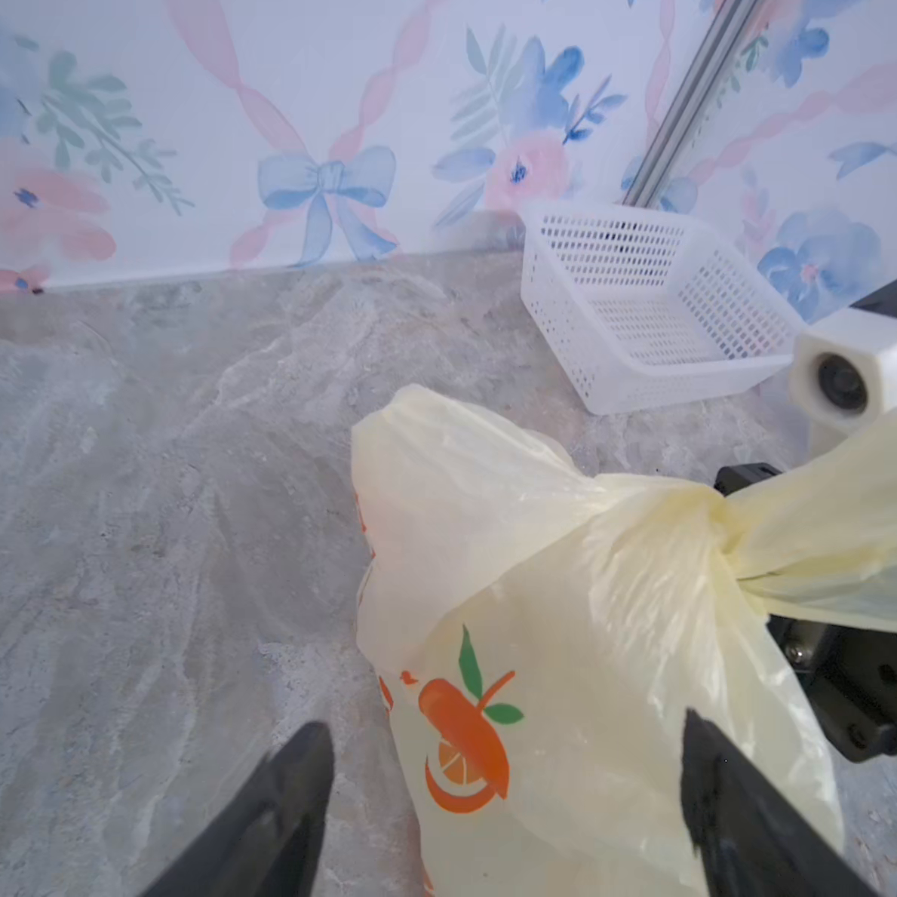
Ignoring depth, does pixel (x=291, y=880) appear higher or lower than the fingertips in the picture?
lower

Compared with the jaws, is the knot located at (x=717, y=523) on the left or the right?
right

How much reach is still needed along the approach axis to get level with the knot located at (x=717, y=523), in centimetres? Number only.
5.8

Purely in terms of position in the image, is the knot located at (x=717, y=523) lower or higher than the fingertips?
higher

